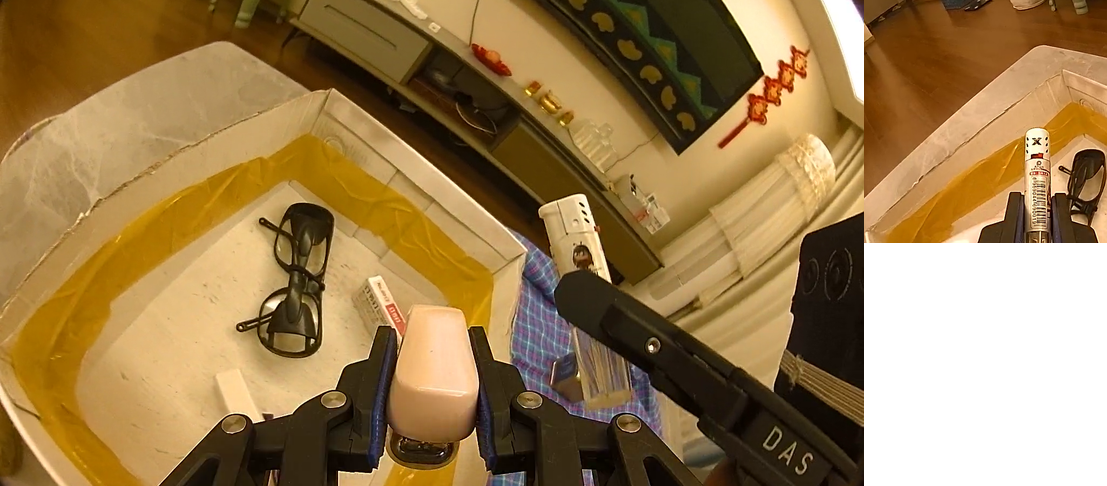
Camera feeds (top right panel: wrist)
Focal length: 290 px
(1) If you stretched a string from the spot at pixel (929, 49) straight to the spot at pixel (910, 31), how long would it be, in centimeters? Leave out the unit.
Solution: 108.0
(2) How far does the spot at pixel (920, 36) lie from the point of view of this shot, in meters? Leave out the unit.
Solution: 2.967
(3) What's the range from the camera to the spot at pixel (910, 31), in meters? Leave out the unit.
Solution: 3.393
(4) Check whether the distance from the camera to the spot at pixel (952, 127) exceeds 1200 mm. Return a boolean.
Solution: False
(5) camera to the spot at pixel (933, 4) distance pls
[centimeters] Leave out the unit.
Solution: 402.3
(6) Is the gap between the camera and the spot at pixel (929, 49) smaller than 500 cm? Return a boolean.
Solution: True
